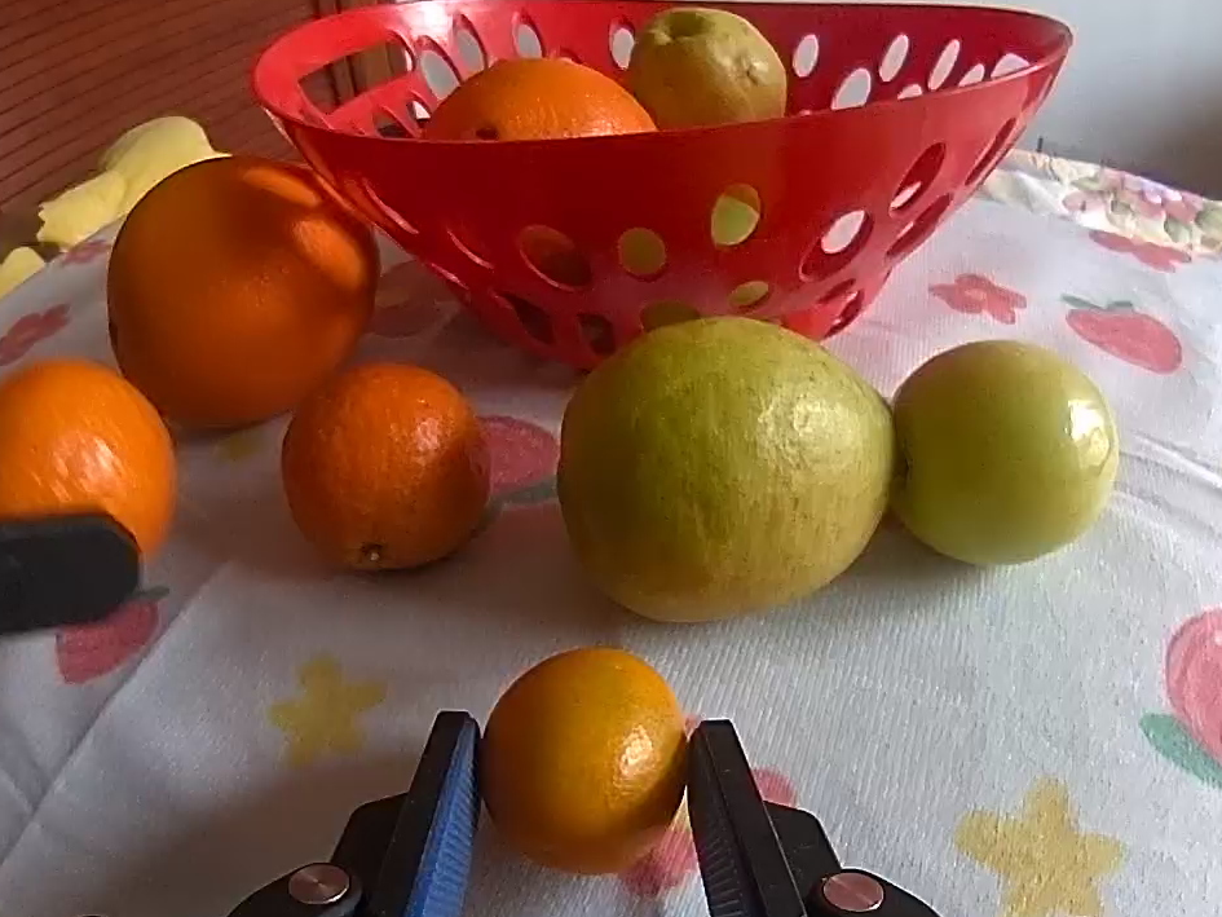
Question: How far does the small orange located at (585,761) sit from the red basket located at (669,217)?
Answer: Somewhere around 0.104 meters.

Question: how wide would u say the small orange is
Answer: I'd estimate 0.030 meters.

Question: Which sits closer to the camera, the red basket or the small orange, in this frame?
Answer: The small orange is closest.

